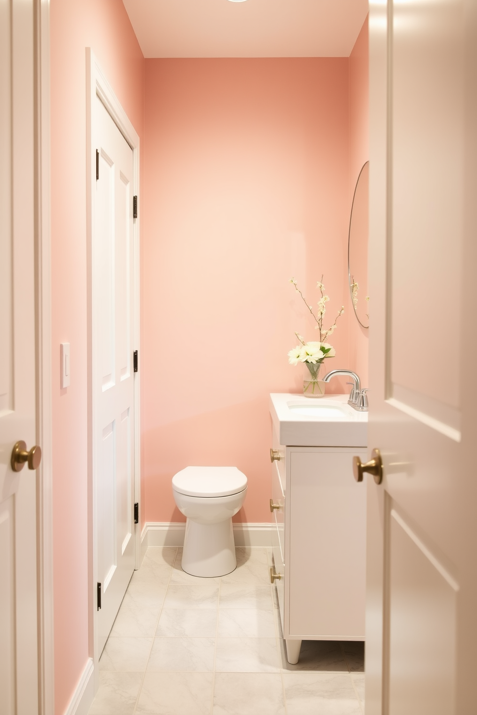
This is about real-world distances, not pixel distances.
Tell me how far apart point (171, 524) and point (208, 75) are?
244cm

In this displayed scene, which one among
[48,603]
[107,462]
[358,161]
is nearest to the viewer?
[48,603]

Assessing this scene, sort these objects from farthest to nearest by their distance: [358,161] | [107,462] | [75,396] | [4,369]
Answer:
[358,161] > [107,462] > [75,396] > [4,369]

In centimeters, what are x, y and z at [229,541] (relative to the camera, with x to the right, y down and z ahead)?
(-4, 92, 250)

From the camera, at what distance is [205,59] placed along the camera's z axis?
265 centimetres

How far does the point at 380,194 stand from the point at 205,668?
1.69 m

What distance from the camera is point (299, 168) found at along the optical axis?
8.80 feet

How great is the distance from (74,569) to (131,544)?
944 mm

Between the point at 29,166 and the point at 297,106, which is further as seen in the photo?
the point at 297,106

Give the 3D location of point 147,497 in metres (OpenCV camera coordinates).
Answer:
(-0.50, 0.78, 2.79)

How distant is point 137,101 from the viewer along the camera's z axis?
249 cm

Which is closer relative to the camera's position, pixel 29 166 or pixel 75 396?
pixel 29 166

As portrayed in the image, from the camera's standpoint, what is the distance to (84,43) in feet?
5.23

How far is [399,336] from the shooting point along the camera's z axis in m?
0.86

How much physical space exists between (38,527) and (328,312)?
1.96 meters

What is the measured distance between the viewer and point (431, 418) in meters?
0.72

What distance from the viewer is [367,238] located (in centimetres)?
222

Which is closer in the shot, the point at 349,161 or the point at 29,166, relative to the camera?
the point at 29,166

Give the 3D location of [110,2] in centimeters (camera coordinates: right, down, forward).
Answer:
(-50, -137, 194)

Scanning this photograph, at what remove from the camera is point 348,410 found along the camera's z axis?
2.21 metres

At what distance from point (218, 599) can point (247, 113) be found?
242 centimetres

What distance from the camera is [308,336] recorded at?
8.95 feet

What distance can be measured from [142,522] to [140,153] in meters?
1.94
